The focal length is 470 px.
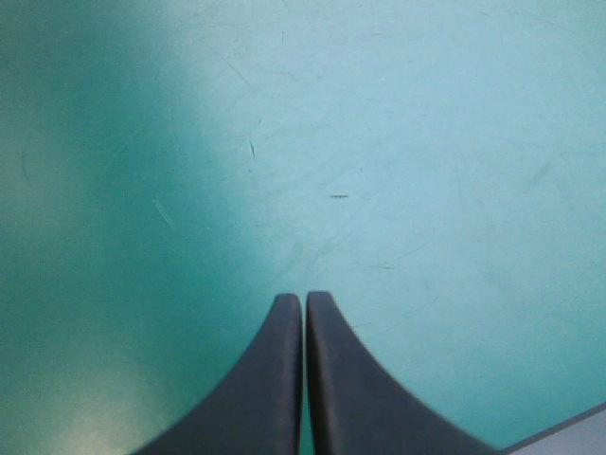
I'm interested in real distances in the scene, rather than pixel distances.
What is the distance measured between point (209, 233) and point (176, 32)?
0.112 meters

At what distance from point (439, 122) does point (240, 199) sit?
107 millimetres

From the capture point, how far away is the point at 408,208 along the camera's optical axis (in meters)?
0.225

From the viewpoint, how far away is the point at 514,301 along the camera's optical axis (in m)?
0.212

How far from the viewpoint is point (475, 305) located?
8.33 inches

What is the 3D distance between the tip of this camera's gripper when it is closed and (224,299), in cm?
9.8

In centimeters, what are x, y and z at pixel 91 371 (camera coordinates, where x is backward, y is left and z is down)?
(-20.2, 8.9, 7.1)

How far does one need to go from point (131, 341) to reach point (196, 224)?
0.058 m

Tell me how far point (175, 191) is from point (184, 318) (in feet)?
0.195

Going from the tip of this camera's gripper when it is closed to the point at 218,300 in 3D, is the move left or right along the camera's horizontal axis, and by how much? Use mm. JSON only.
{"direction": "left", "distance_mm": 38}

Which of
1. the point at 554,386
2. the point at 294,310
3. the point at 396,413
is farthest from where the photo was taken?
the point at 554,386

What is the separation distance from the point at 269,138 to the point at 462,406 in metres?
0.149

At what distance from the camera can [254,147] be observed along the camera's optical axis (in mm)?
233

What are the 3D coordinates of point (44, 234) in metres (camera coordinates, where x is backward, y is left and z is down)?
(-0.219, 0.118, 0.014)

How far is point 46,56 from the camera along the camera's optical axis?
246mm

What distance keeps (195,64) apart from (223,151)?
2.02 inches

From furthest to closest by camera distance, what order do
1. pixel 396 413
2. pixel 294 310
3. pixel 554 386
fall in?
pixel 554 386, pixel 294 310, pixel 396 413

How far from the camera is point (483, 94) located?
24.3cm

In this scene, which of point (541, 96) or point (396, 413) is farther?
point (541, 96)

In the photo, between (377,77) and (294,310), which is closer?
(294,310)

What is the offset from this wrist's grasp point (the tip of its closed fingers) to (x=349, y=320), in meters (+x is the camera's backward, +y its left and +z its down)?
(-0.089, -0.021, 0.021)

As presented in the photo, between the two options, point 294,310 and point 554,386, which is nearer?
point 294,310

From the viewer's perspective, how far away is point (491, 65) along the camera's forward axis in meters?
0.248

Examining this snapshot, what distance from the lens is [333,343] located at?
0.295 ft

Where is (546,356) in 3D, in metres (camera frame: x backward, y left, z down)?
(-0.206, -0.108, 0.067)

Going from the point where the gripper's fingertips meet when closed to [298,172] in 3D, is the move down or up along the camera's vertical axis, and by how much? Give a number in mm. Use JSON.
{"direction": "up", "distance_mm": 47}

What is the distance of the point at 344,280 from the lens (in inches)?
8.44
